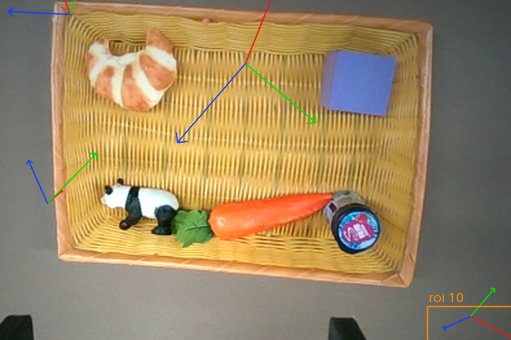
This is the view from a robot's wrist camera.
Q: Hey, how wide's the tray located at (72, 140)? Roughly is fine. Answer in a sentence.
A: The physical width of the tray located at (72, 140) comes out to 28 centimetres.
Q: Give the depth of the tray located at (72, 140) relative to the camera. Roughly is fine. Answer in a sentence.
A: In camera coordinates, the tray located at (72, 140) has a depth of 57 centimetres.
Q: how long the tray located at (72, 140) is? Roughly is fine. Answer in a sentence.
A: In the real world, the longest dimension of the tray located at (72, 140) is about 40 centimetres.
